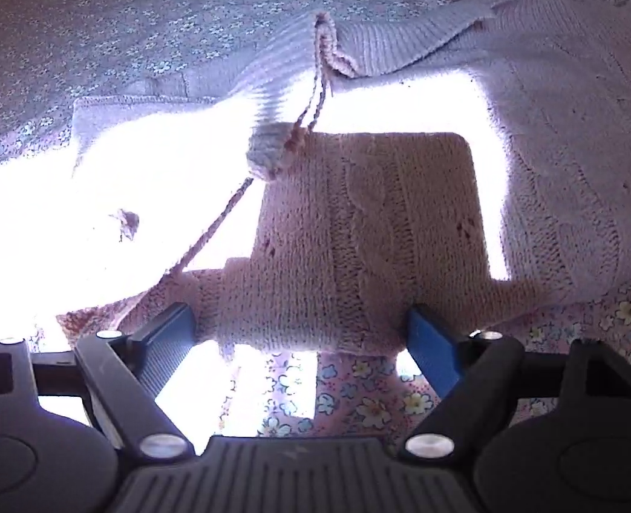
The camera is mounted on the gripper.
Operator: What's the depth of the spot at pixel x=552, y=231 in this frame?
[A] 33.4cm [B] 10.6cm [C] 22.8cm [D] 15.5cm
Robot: D
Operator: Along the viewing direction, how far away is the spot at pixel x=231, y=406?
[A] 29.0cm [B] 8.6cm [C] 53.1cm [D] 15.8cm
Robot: D
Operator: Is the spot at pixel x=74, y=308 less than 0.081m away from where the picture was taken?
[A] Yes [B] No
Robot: B
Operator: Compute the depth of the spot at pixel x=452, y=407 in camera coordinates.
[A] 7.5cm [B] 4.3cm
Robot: A
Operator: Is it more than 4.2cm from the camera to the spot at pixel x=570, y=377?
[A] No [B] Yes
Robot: B
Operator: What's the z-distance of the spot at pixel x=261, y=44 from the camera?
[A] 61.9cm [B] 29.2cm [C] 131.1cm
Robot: B
